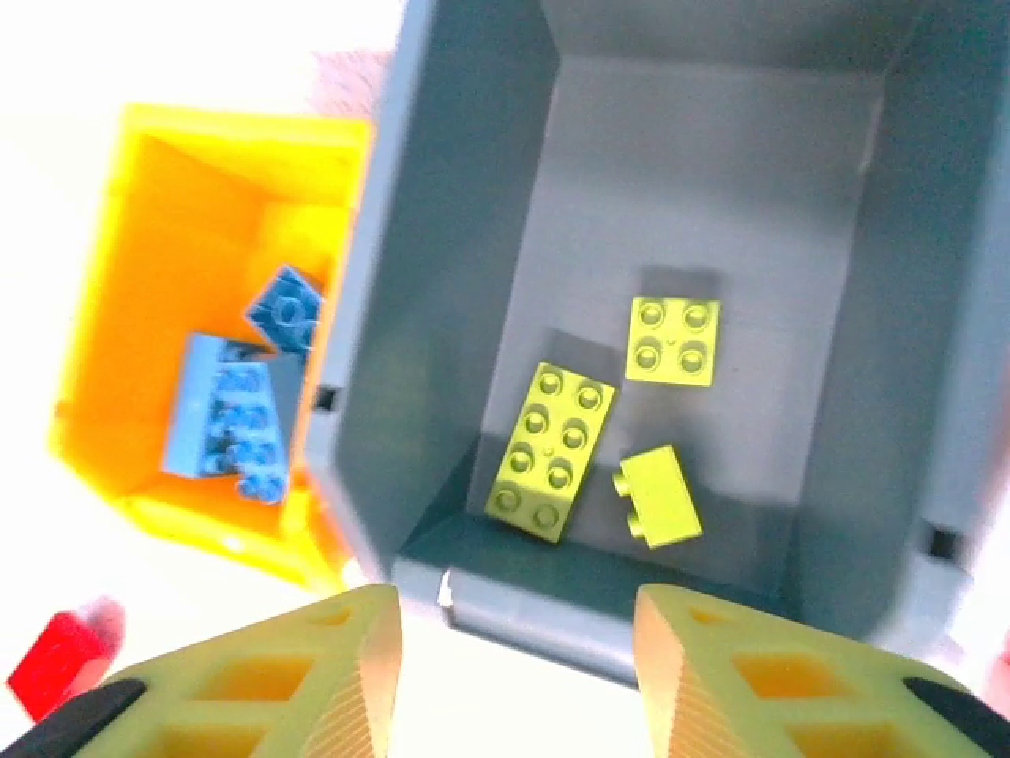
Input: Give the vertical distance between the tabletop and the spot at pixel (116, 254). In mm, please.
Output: 74mm.
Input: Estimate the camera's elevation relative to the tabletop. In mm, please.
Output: 257mm.
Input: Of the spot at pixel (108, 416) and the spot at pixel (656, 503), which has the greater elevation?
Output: The spot at pixel (108, 416).
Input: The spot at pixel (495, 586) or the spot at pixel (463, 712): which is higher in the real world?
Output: The spot at pixel (495, 586).
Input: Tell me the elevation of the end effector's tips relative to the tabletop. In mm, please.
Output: 165mm.
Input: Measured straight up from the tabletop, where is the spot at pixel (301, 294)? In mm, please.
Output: 23mm.
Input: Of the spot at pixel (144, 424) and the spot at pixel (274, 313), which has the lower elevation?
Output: The spot at pixel (274, 313).
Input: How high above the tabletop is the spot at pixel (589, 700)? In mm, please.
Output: 0mm.
